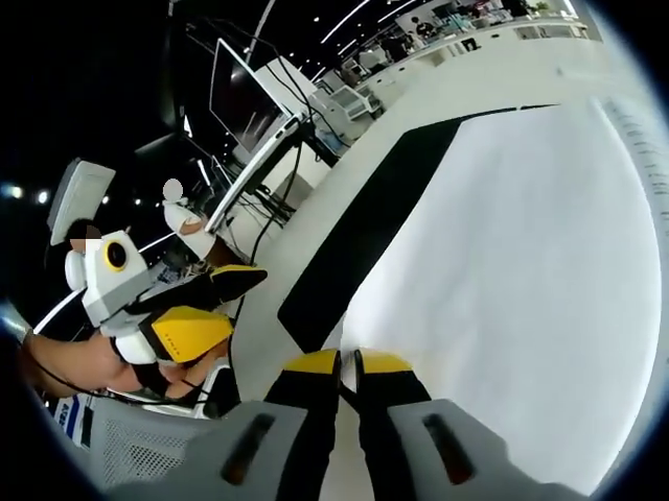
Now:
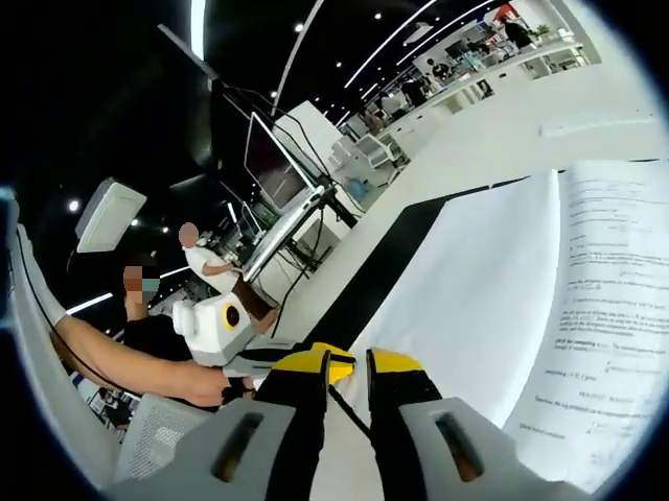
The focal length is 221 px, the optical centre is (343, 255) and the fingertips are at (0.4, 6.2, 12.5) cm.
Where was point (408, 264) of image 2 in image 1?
[421, 195]
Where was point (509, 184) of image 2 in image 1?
[541, 107]
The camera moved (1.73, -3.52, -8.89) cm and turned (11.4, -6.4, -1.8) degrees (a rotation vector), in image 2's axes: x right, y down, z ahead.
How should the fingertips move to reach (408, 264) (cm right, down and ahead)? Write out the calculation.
Match in image 1: (421, 195)
Lens distortion: too large to triangulate
Estimated depth ~ 27.4 cm
Right of the camera ~ 8.3 cm
Down from the camera ~ 1.2 cm
Offset = (right, down, depth) - fingertips = (8.3, 1.2, 27.4) - (0.4, 6.2, 12.5) = (7.9, -5.0, 14.9) cm
Would closing now pinch that exact spot? no
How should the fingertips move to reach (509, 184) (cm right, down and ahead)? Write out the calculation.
Match in image 1: (541, 107)
Lens distortion: too large to triangulate
Estimated depth ~ 20.8 cm
Right of the camera ~ 20.8 cm
Down from the camera ~ -8.9 cm
Offset = (right, down, depth) - fingertips = (20.8, -8.9, 20.8) - (0.4, 6.2, 12.5) = (20.4, -15.1, 8.3) cm
Would closing now pinch that exact spot? no
